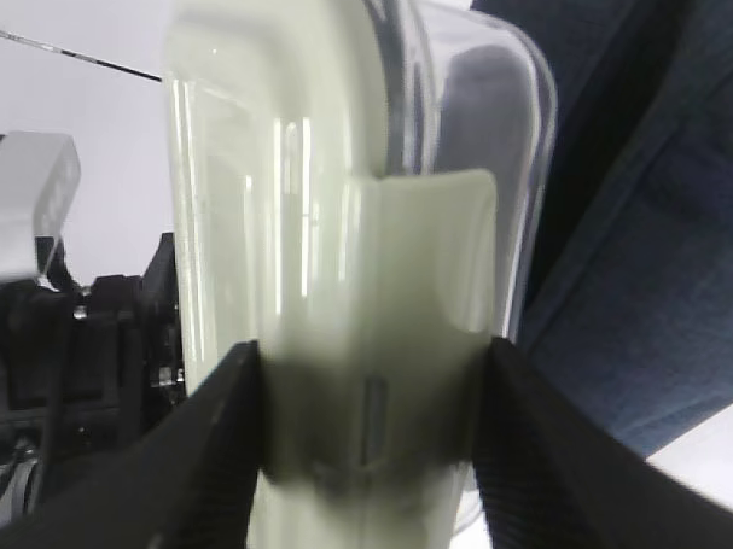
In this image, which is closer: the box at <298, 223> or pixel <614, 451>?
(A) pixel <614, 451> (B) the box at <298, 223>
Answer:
A
